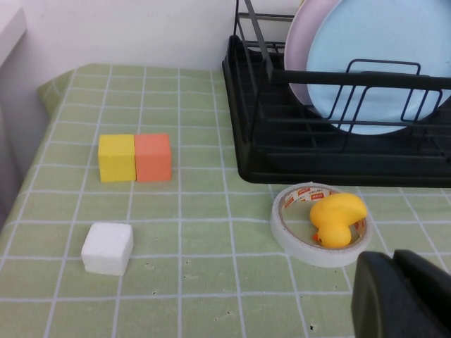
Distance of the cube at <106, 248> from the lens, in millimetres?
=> The distance from the camera to the cube at <106, 248> is 351 millimetres.
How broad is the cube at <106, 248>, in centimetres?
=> The physical width of the cube at <106, 248> comes out to 3.9 centimetres.
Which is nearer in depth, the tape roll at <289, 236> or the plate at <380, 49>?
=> Comparing how far the tape roll at <289, 236> and the plate at <380, 49> are from the camera, the nearer is the tape roll.
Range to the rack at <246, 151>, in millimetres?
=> Relative to the camera, the rack at <246, 151> sits at a depth of 463 millimetres.
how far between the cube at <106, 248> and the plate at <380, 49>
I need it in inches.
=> Going straight from the cube at <106, 248> to the plate at <380, 49> covers 14.9 inches.
